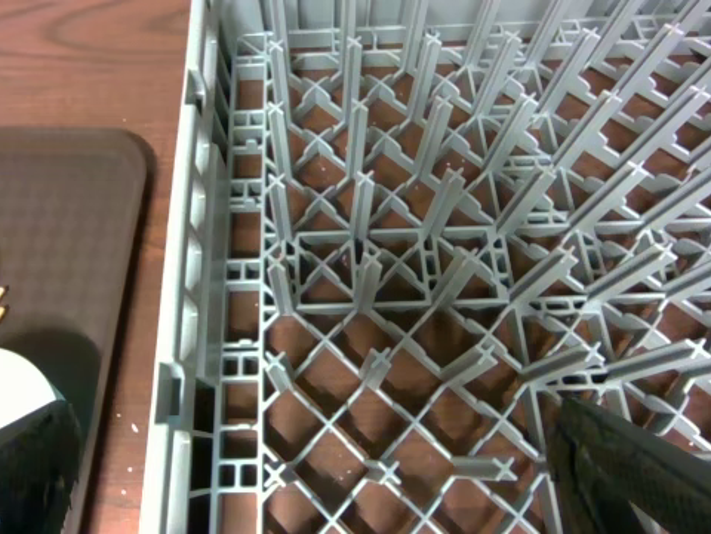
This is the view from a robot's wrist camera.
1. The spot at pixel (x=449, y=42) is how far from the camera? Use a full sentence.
The camera is separated from the spot at pixel (x=449, y=42) by 444 mm.
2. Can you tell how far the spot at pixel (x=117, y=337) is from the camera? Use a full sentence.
Seen from the camera, the spot at pixel (x=117, y=337) lies at a depth of 328 mm.
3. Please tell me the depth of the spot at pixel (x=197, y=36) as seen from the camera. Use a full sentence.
The distance from the camera to the spot at pixel (x=197, y=36) is 310 mm.
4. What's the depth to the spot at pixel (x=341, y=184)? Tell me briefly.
The depth at the spot at pixel (x=341, y=184) is 372 mm.
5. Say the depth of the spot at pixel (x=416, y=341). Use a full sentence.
The camera is separated from the spot at pixel (x=416, y=341) by 337 mm.
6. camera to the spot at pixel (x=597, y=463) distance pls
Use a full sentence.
From the lens, the spot at pixel (x=597, y=463) is about 85 mm away.
